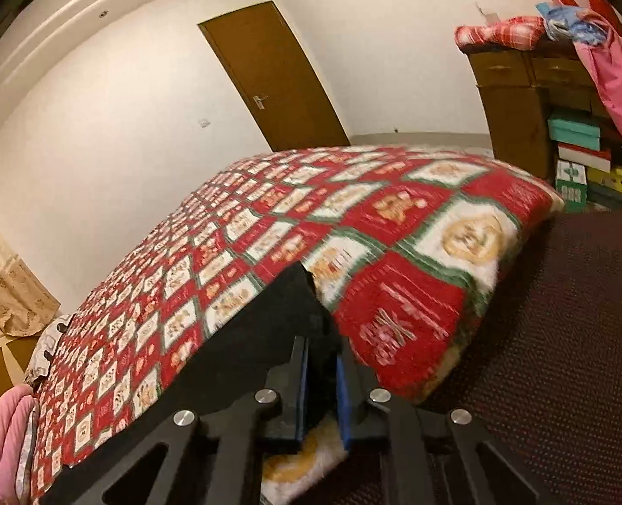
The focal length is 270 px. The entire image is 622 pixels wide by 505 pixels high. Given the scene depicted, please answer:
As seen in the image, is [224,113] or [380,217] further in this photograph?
[224,113]

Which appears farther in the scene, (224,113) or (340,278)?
(224,113)

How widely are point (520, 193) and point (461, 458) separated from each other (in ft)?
0.773

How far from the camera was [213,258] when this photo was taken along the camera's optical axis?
1.738 feet

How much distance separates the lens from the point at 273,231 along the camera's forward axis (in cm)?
43.0

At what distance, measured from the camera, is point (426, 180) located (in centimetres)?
26.3

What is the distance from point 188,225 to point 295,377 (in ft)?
3.147

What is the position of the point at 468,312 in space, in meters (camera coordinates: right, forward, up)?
(0.094, 0.136, -0.034)

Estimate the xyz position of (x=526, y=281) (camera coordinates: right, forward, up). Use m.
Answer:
(0.180, 0.168, -0.020)

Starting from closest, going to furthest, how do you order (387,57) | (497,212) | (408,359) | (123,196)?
(408,359) < (497,212) < (387,57) < (123,196)

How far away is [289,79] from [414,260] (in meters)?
2.886

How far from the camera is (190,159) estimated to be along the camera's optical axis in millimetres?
2200

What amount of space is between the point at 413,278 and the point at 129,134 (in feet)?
8.624

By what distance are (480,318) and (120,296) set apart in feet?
3.345

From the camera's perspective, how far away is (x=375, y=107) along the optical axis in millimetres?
2314

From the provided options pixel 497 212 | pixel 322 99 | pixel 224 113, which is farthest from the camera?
pixel 322 99

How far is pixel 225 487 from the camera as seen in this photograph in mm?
38

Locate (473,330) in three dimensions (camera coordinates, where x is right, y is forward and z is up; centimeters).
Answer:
(10.1, 13.8, -4.7)

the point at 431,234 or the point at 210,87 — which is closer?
the point at 431,234

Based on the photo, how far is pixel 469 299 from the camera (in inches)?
5.40

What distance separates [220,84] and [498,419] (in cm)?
281.5

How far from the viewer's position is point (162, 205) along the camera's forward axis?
2173mm

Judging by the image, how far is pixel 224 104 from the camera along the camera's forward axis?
218.8 cm
